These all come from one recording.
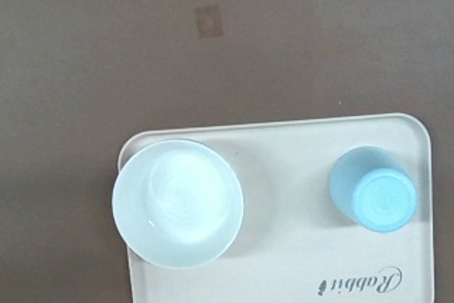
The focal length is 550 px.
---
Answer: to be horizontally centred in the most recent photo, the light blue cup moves left.
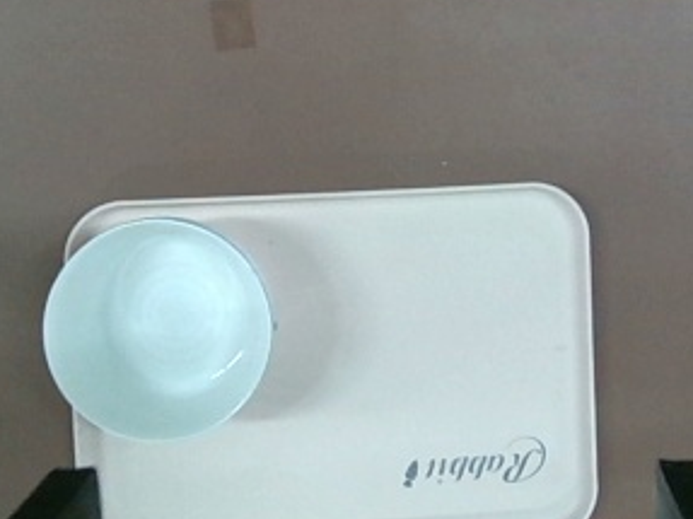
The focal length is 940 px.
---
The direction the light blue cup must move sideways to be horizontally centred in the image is right.
